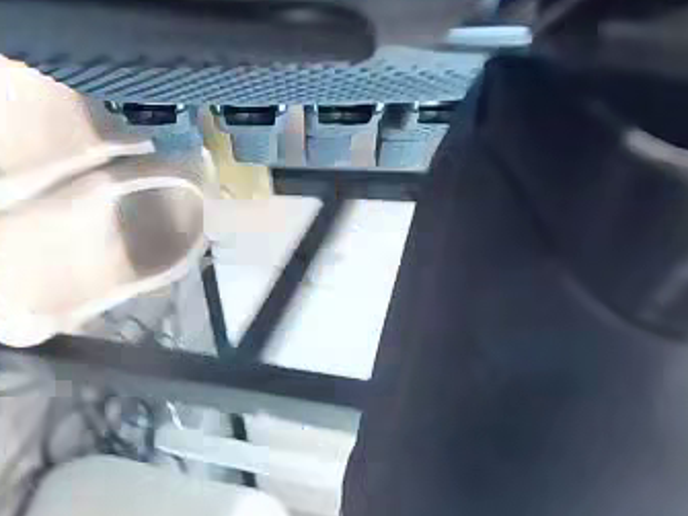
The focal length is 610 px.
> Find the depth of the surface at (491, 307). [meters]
0.05 meters
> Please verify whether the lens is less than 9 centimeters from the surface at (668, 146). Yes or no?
yes
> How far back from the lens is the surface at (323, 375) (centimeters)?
35 centimeters
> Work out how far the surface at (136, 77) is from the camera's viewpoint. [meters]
0.06 meters
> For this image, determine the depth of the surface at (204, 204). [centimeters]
42 centimeters
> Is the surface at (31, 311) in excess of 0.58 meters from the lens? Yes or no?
no
